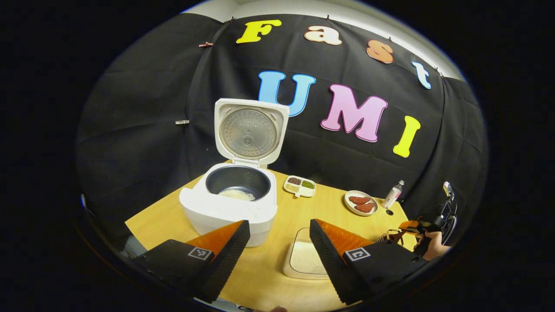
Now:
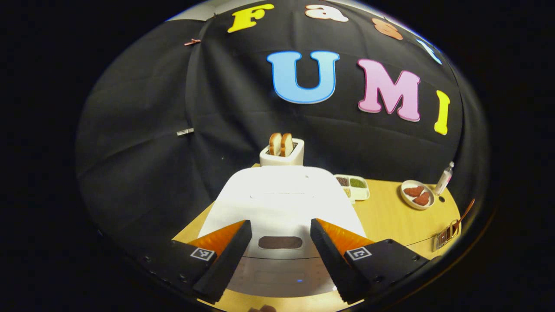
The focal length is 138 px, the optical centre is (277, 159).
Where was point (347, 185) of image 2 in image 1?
[299, 184]
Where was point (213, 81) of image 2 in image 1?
[213, 85]
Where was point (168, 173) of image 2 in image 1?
[161, 154]
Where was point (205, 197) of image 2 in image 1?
[185, 180]
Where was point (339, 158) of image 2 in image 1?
[299, 164]
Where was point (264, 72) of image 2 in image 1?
[254, 85]
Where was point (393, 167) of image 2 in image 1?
[347, 179]
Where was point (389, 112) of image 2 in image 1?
[347, 131]
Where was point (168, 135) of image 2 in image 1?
[168, 122]
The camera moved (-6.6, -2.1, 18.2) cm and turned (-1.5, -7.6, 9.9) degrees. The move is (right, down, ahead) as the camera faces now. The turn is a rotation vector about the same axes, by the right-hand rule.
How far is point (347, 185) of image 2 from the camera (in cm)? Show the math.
Match in image 1: (299, 184)
Lens distortion: too large to triangulate
Estimated depth ≈ 48.3 cm
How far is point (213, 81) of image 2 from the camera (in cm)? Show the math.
Match in image 1: (213, 85)
Lens distortion: too large to triangulate
Estimated depth ≈ 58.9 cm
